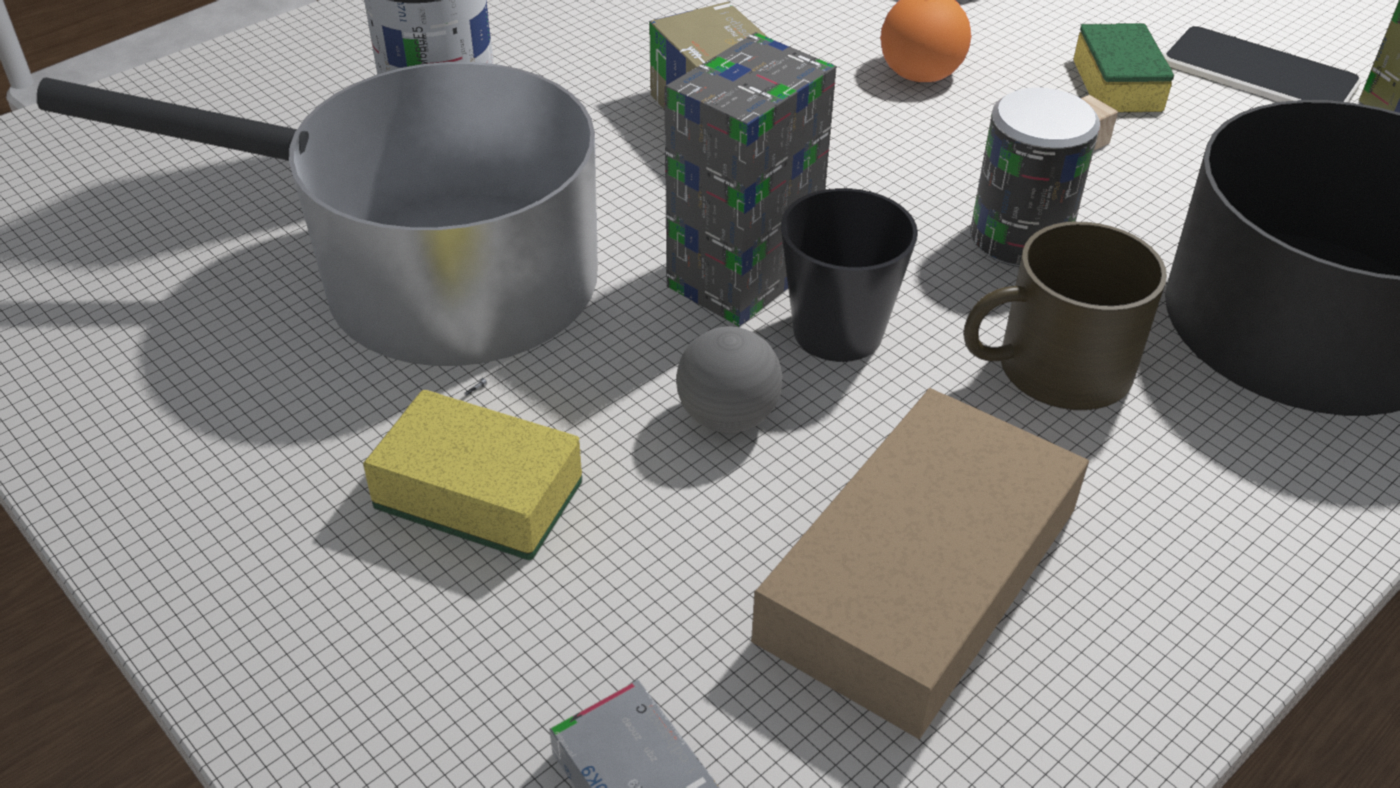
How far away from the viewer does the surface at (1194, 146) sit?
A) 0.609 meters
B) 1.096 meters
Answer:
B
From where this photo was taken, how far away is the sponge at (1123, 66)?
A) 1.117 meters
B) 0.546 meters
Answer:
A
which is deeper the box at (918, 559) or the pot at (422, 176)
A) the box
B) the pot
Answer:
B
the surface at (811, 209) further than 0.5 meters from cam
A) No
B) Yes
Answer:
B
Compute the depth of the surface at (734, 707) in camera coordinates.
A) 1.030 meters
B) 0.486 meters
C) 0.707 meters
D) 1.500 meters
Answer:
C
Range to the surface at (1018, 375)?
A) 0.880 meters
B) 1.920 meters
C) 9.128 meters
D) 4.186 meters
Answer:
A
